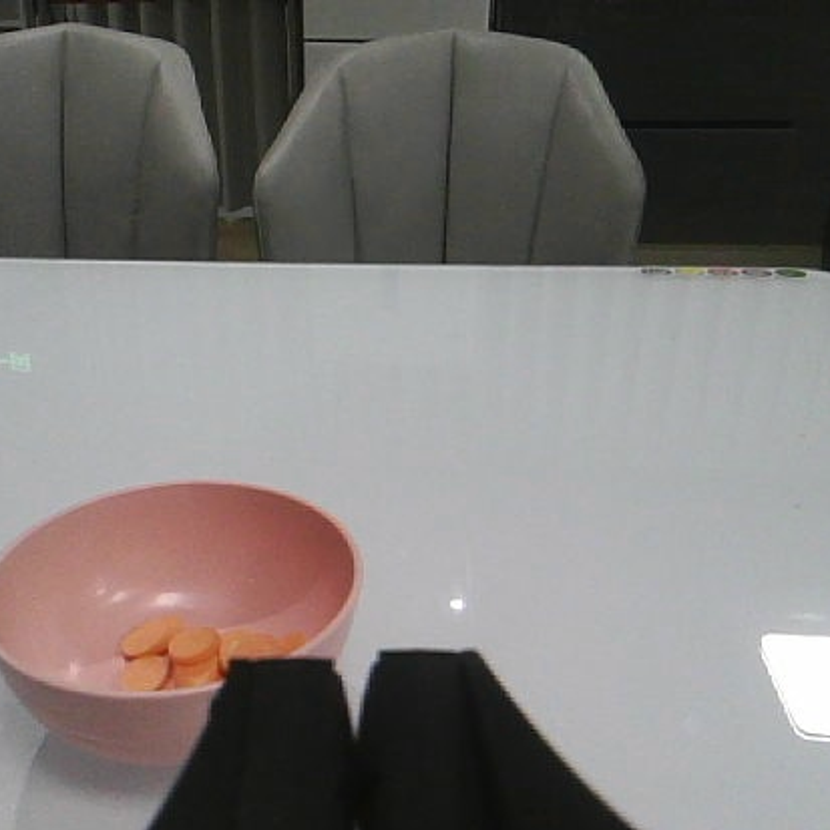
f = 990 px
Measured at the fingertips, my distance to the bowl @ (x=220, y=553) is 31.0 cm.
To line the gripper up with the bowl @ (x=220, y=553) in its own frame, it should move 5.3 cm left and 11.5 cm down.
